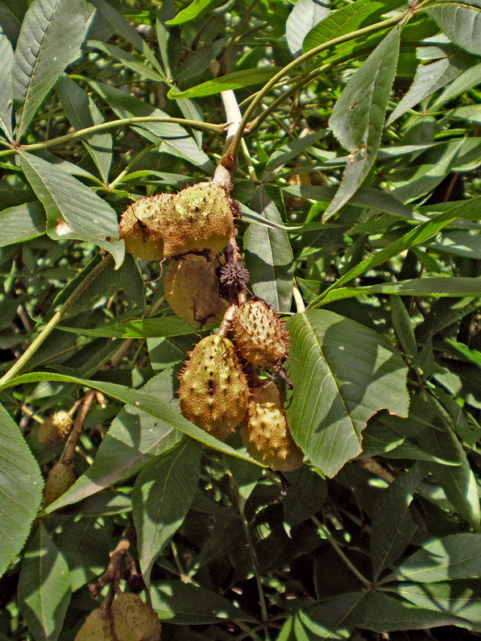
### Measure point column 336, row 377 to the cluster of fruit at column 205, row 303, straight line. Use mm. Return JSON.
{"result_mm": 64}

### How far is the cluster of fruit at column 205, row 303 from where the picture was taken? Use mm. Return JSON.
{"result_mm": 280}

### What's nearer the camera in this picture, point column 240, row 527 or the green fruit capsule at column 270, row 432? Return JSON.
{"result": "green fruit capsule at column 270, row 432"}

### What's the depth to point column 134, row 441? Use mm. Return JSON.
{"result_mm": 265}

